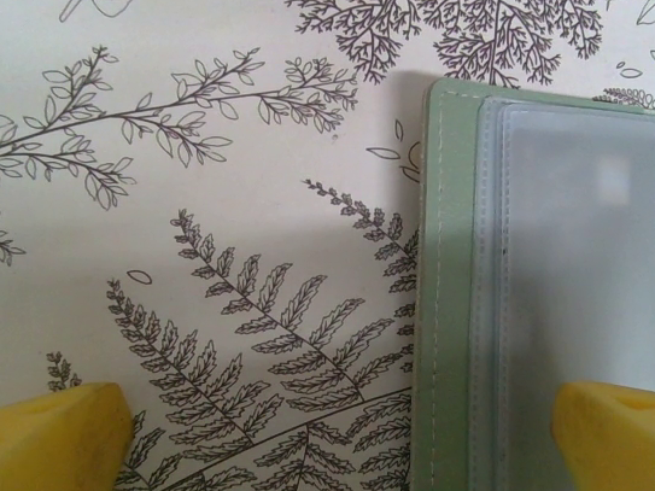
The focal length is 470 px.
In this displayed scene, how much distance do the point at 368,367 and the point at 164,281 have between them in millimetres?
47

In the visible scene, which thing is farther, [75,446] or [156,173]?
[156,173]

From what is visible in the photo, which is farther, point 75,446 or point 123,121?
point 123,121

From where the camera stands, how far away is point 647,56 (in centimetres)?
11.8

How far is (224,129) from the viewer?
0.104 m

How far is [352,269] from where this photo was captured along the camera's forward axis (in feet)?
0.345

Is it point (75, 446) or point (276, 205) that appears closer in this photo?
point (75, 446)

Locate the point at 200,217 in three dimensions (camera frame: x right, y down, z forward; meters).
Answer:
(-0.027, -0.006, 0.102)

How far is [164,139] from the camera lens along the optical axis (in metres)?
0.102

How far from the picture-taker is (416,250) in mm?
107

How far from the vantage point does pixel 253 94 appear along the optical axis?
0.105 m

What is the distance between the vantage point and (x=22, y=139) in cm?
9.9

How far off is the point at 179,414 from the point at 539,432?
0.077 meters

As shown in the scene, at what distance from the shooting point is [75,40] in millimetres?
102

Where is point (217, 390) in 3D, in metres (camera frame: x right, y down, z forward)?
(-0.023, 0.030, 0.100)

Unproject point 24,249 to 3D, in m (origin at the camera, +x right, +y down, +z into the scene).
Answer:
(-0.062, 0.001, 0.098)

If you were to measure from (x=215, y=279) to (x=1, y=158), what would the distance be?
0.050m

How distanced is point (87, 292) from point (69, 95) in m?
0.042

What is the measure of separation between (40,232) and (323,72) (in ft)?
0.229

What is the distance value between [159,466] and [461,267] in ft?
0.245

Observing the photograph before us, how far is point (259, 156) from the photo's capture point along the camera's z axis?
0.105 metres
